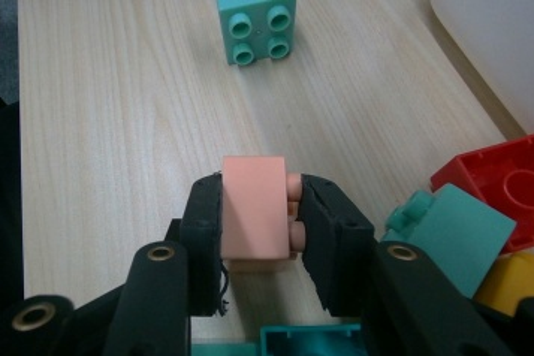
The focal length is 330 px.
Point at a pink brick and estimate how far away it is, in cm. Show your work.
Pixel: (256, 207)
Opposite edges: (255, 156), (255, 259)
Apparent size = 259 − 156 = 103 px
Actual size ≈ 3.0 cm
Distance = focal length × actual size / apparent size = 330 × 3.0 / 103 = 9.6 cm
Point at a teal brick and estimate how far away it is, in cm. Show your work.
Pixel: (256, 27)
Opposite edges: (222, 32), (292, 32)
Apparent size = 292 − 222 = 70 px
Actual size ≈ 3.1 cm
Distance = focal length × actual size / apparent size = 330 × 3.1 / 70 = 14.6 cm
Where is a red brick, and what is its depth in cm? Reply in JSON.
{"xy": [507, 183], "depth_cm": 10.2}
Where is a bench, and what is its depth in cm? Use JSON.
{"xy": [111, 112], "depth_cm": 15.3}
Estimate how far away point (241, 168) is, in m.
0.097
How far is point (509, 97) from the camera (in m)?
0.117
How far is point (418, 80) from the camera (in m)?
0.141
